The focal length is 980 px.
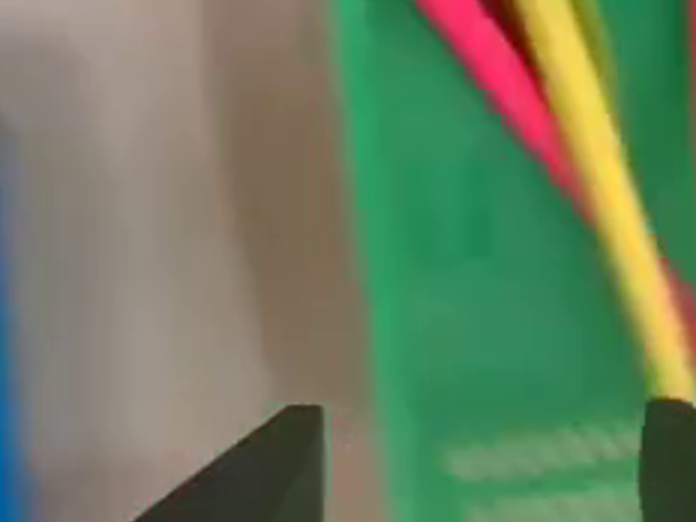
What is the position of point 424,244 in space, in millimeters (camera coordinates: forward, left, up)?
(236, -19, 4)

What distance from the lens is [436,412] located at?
0.791 feet

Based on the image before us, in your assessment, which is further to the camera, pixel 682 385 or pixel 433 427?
pixel 433 427

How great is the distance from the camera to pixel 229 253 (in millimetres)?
234

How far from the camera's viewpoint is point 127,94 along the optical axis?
227 mm

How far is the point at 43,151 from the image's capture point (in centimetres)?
22.7

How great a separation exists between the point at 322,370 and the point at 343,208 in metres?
0.040

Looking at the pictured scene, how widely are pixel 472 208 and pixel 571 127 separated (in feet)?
0.107

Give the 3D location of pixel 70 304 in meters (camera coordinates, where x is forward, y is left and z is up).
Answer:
(0.233, 0.065, -0.010)

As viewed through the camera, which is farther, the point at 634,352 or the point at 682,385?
the point at 634,352

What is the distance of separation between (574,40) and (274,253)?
0.085 m

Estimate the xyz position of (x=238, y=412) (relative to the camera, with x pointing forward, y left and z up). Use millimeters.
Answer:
(241, 27, -38)

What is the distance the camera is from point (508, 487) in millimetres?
219

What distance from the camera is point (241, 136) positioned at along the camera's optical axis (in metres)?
0.230

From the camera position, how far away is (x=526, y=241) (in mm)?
237

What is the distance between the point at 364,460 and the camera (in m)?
0.245

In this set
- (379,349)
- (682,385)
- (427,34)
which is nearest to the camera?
(379,349)

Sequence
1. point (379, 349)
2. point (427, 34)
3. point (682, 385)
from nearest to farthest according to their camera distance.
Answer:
point (379, 349) < point (682, 385) < point (427, 34)

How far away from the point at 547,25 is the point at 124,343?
12.3cm

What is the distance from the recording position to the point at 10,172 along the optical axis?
0.228 m

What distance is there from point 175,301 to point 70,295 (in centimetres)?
2.4

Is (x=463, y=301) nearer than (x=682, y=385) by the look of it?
No

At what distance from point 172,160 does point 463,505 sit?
0.103 metres
